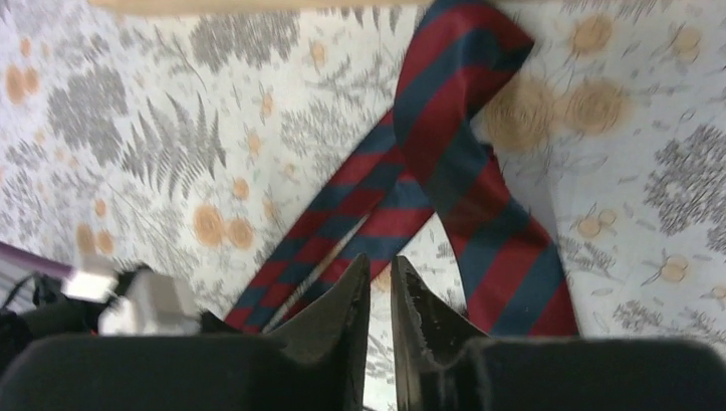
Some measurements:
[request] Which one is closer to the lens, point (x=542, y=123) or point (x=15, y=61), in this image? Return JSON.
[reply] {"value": "point (x=542, y=123)"}
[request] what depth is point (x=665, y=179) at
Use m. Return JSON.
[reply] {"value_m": 0.221}
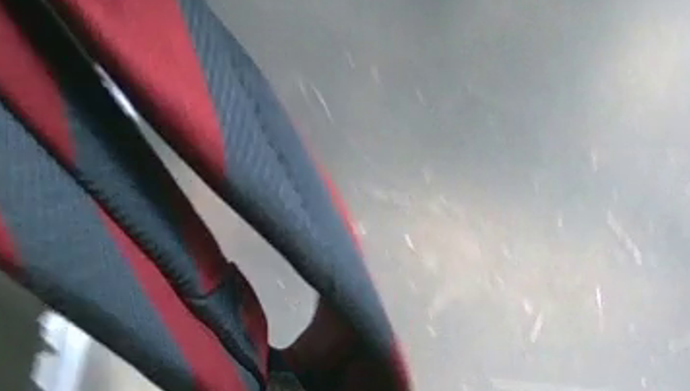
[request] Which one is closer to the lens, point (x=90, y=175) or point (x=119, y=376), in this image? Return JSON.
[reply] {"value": "point (x=90, y=175)"}
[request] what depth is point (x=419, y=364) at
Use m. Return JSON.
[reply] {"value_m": 0.259}
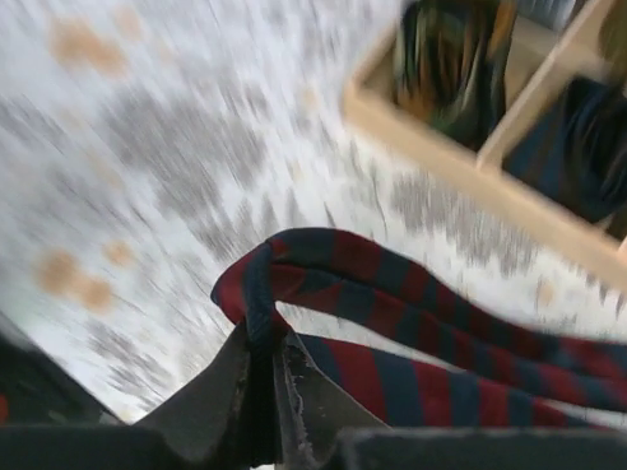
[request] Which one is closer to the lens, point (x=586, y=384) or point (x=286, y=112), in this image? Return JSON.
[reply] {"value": "point (x=586, y=384)"}
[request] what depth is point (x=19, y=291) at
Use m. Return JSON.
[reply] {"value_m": 0.432}
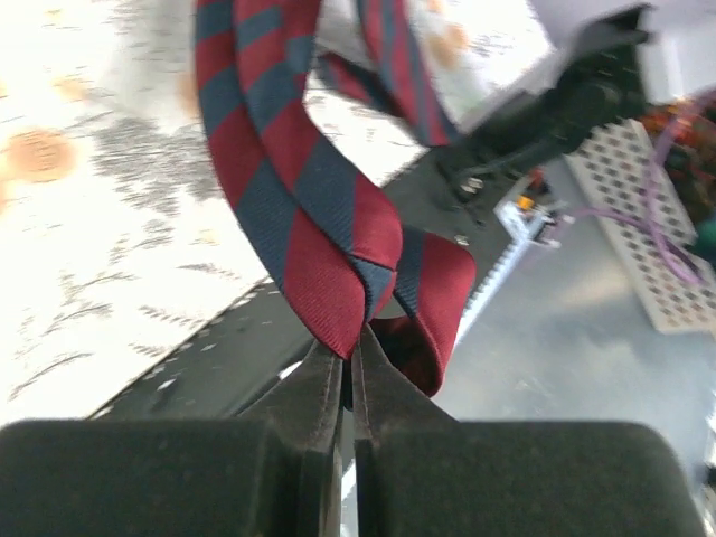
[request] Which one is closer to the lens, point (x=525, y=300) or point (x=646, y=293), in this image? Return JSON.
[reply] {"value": "point (x=525, y=300)"}
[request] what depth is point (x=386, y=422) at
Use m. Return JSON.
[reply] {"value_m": 0.077}
